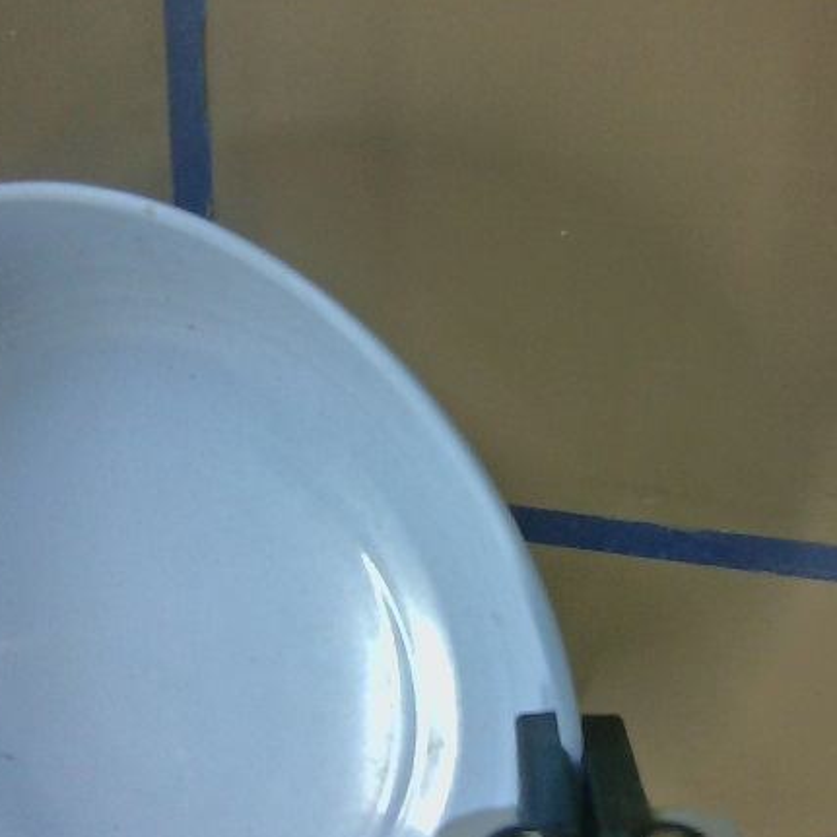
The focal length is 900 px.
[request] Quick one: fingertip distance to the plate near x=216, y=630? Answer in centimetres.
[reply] Approximately 8.4cm.
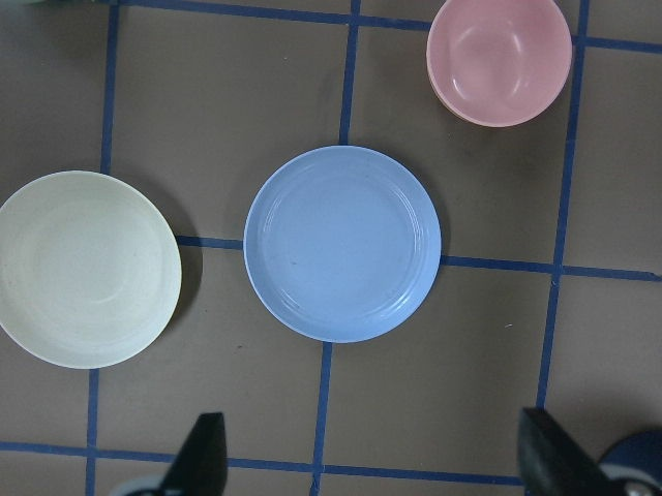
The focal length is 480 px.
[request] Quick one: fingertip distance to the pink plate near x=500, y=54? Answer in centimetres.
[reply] Approximately 44.6cm.
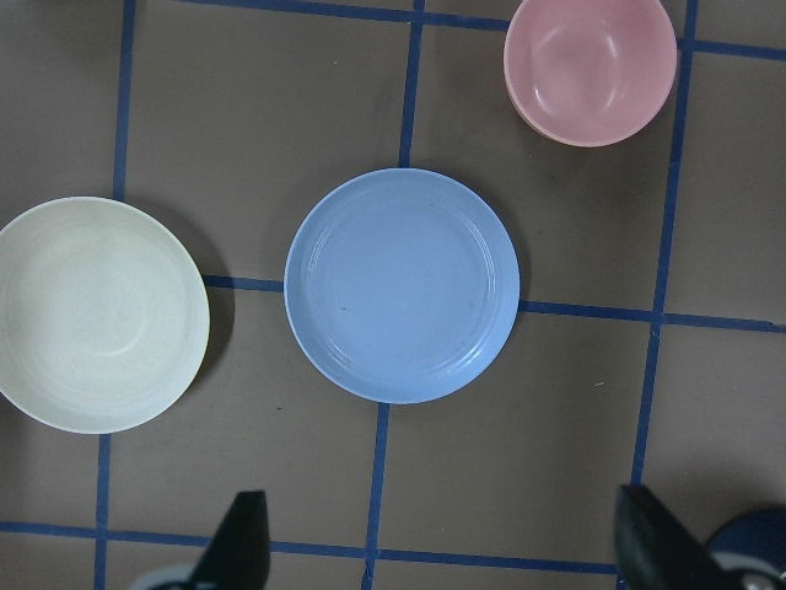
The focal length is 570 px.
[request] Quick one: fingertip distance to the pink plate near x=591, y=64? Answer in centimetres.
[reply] Approximately 44.3cm.
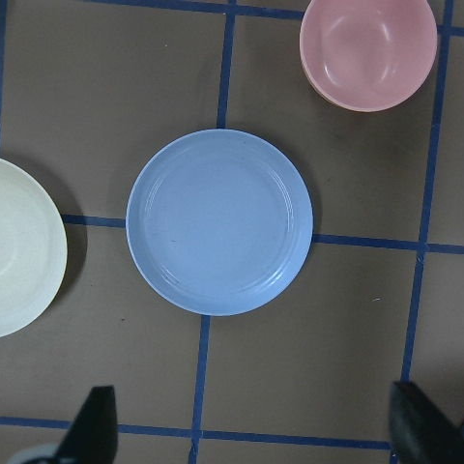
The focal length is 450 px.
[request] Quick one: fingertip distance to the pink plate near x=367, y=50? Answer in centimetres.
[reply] Approximately 43.8cm.
